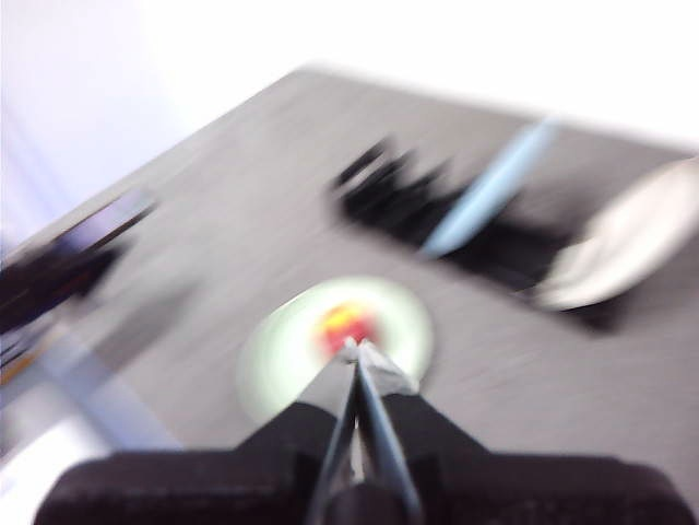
I'd like the distance from the camera to the surface at 426,153. Use cm. Just the number.
Answer:
82.7
How far is the plate at 284,351 from me, looking through this camera, in cm? Just the number.
Answer:
59.4
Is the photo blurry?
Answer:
Yes, it's quite blurry.
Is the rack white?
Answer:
No, the rack is black.
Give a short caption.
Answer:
Gripper above a table with plates and a black rack
